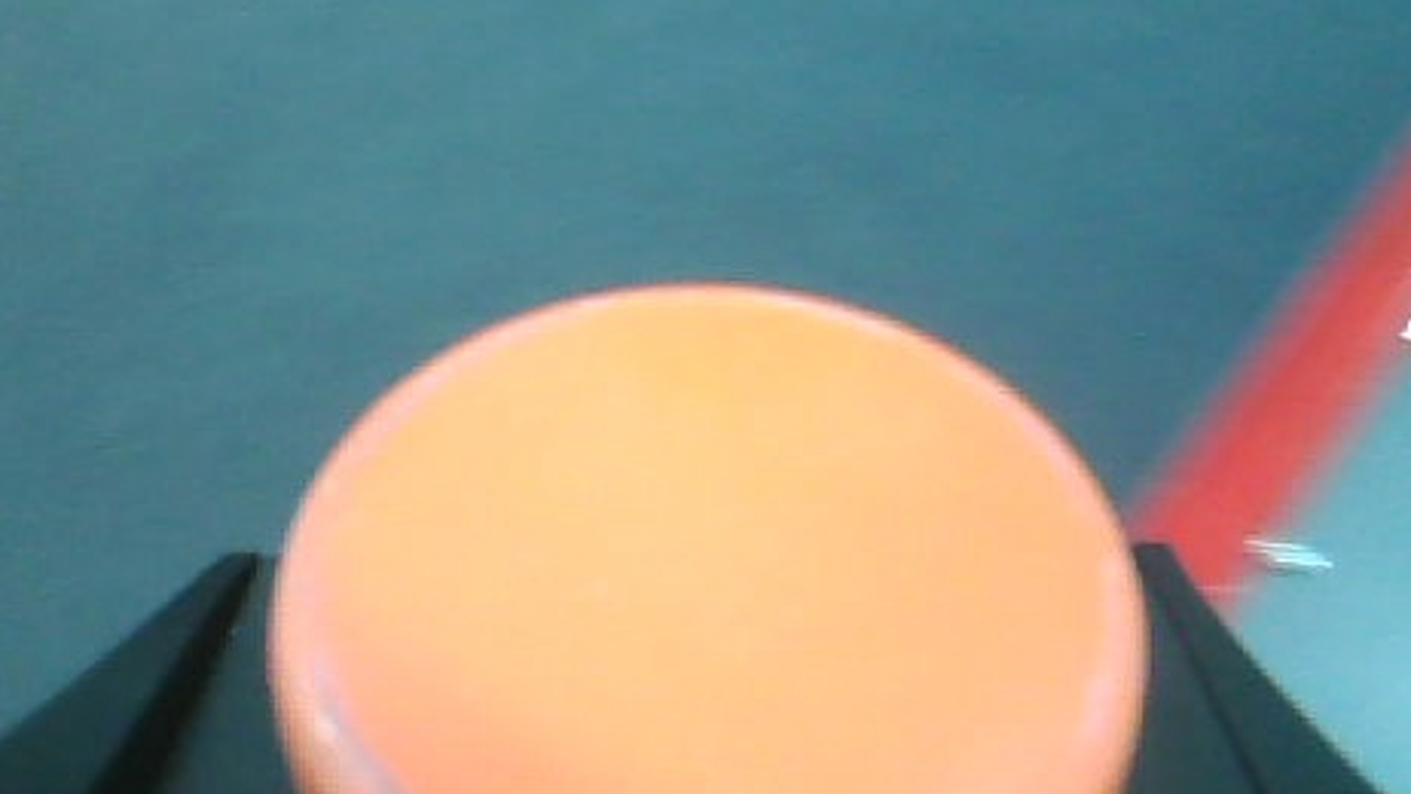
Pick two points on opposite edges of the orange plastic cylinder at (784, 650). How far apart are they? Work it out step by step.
Real size ≈ 4.6 cm
Endpoints: (270, 650), (1146, 650)
Size in pixels = 1146 - 270 = 876 px
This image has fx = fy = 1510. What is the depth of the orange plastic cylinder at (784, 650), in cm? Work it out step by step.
Depth = focal length × real size / size in pixels = 1510 × 4.6 / 876 = 7.9 cm
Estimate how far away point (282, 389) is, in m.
0.44
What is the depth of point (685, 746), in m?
0.07
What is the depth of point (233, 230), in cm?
48.6
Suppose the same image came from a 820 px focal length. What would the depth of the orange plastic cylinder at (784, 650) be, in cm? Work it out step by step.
Depth = focal length × real size / size in pixels = 820 × 4.6 / 876 = 4.3 cm
